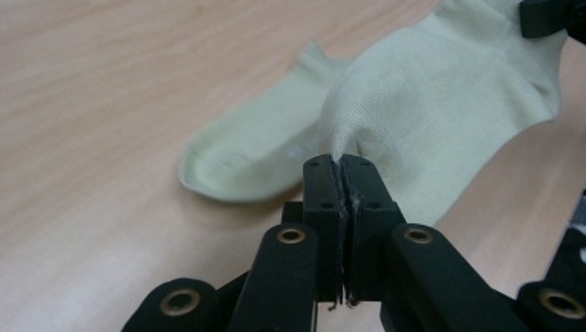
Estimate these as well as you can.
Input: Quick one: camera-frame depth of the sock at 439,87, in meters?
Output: 0.148
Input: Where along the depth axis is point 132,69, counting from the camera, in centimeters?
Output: 26.2
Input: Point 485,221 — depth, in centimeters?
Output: 22.2
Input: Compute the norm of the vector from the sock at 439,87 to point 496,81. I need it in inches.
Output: 1.7
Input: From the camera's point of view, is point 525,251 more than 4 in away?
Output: Yep
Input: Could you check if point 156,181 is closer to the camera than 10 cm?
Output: Nope
